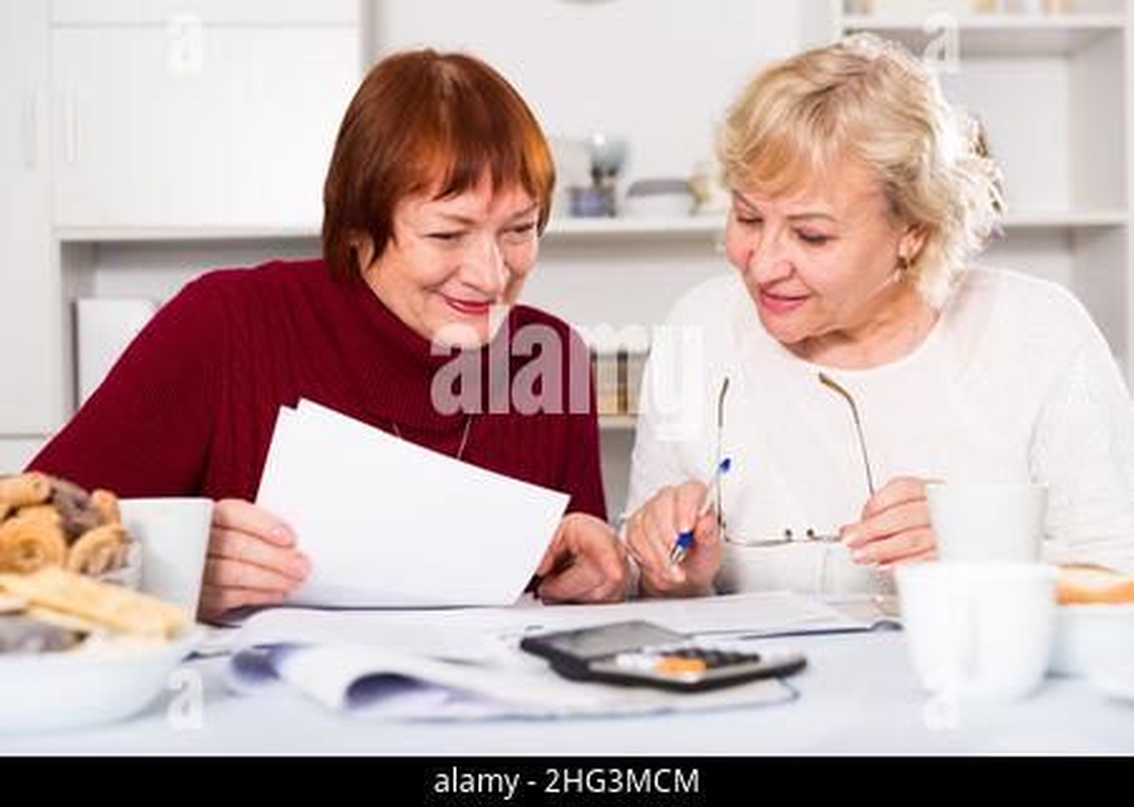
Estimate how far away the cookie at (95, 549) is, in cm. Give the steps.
Opposite edges: (68, 549), (129, 549)
True size ≈ 3.9 cm
Size in the image = 129 - 68 = 61 px
Focal length ≈ 1390 px
Depth = focal length × true size / size in the image = 1390 × 3.9 / 61 = 88.9 cm
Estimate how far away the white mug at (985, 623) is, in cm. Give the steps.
Opposite edges: (901, 625), (1055, 625)
True size ≈ 9.0 cm
Size in the image = 1055 - 901 = 154 px
Depth = focal length × true size / size in the image = 1390 × 9.0 / 154 = 81.2 cm
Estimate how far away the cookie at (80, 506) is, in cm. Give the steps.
Opposite edges: (52, 479), (82, 534)
True size ≈ 4.2 cm
Size in the image = √((82 - 52)² + (534 - 479)²) = 63 px
Depth = focal length × true size / size in the image = 1390 × 4.2 / 63 = 92.7 cm
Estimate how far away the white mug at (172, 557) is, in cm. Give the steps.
Opposite edges: (192, 497), (192, 616)
True size ≈ 9.0 cm
Size in the image = 616 - 497 = 119 px
Depth = focal length × true size / size in the image = 1390 × 9.0 / 119 = 105.1 cm
